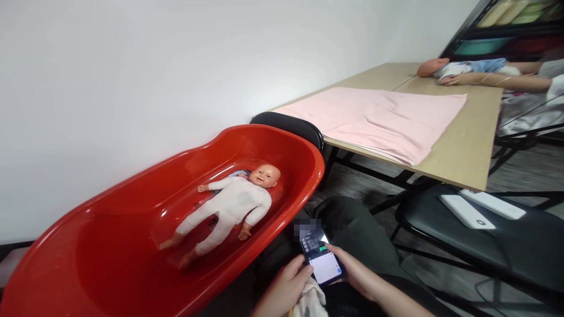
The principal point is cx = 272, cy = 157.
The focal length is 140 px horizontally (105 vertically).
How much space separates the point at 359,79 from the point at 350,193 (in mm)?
1046

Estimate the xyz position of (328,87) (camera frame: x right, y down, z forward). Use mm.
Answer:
(368, -612, 922)

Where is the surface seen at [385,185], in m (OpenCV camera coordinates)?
(0.890, 0.283, 1.110)

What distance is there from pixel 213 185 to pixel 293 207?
0.37 m

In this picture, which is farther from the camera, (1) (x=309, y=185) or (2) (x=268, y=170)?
(2) (x=268, y=170)

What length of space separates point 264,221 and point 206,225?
21.3cm

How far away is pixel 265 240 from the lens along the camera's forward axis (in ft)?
1.02

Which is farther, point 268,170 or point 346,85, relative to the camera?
point 346,85

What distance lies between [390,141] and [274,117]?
42.7cm

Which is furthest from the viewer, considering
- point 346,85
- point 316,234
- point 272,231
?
point 346,85

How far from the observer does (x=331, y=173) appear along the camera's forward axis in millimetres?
1174

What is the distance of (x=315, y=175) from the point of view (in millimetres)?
410

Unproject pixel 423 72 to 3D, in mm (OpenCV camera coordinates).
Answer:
(935, -704, 877)

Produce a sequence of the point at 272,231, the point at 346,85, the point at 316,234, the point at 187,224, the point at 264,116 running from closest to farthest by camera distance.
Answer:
the point at 272,231 → the point at 316,234 → the point at 187,224 → the point at 264,116 → the point at 346,85

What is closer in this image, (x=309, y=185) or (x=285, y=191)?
(x=309, y=185)

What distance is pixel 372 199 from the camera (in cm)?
104.1

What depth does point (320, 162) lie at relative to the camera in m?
0.43

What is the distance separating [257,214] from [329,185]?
2.551ft

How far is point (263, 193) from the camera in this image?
20.61 inches

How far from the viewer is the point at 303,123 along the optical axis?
521 mm

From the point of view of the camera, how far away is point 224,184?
577mm

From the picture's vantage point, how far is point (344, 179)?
113.6 centimetres

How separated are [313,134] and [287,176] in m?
0.23
